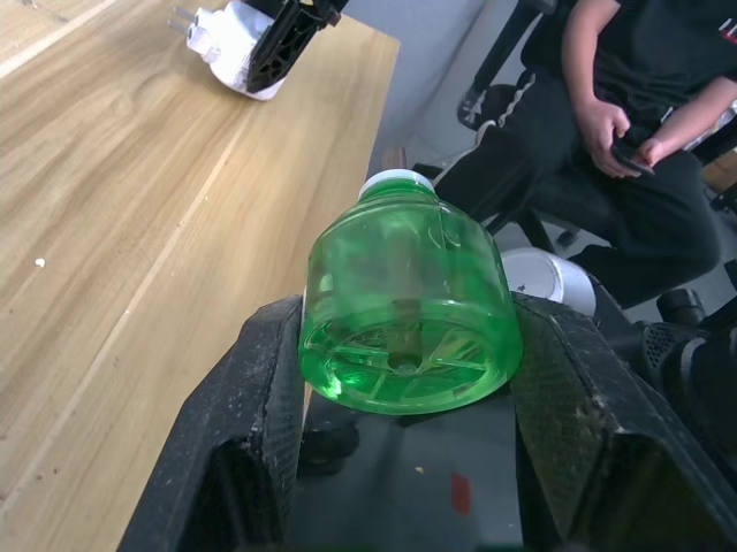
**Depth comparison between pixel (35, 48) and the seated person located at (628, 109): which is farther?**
seated person located at (628, 109)

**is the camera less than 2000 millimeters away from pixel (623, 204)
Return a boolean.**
True

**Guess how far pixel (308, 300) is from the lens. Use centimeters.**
8.6

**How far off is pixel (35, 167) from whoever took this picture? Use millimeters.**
248

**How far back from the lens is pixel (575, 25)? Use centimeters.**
87.8

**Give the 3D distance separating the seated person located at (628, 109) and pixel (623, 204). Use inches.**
7.6

